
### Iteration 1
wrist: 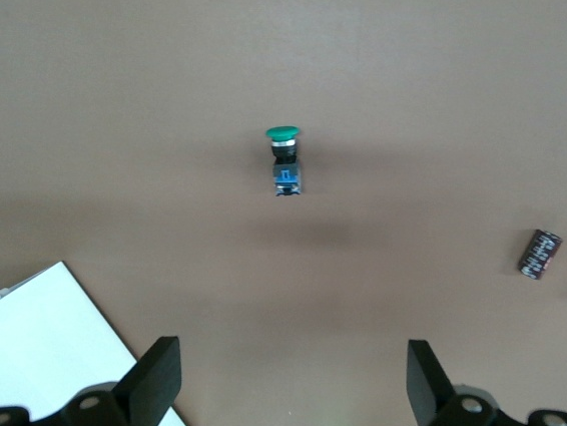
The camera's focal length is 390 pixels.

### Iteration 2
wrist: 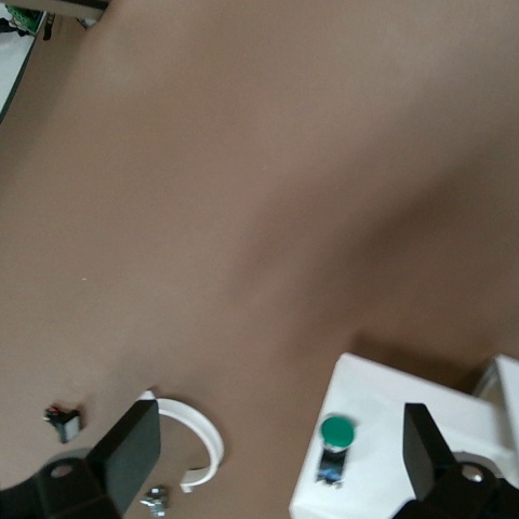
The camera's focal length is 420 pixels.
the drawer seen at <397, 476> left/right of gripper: right
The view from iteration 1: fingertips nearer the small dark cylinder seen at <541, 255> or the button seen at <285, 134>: the button
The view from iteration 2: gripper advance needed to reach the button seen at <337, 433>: 11 inches
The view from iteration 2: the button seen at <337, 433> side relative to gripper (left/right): right
